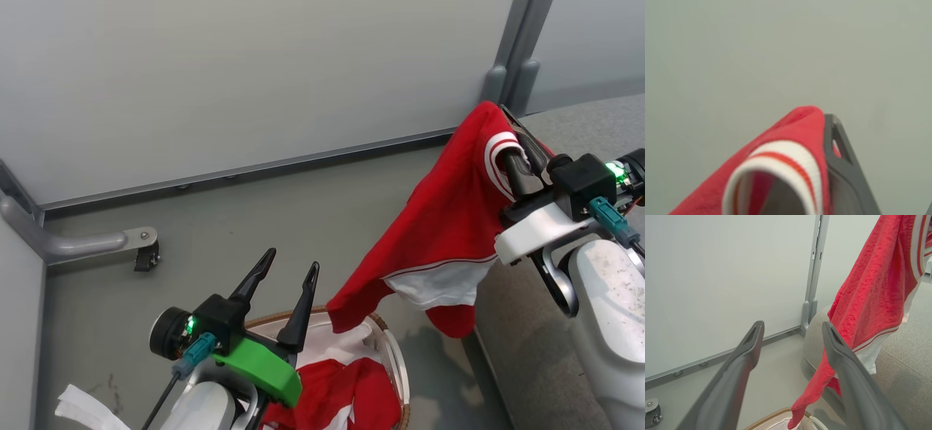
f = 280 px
the spot at x=715, y=141/the spot at x=775, y=11 closer to camera	the spot at x=775, y=11
the spot at x=739, y=118/the spot at x=793, y=20 closer to camera	the spot at x=793, y=20
estimated depth of the spot at x=842, y=66	56.1 cm
the spot at x=898, y=117 z-depth	56.7 cm
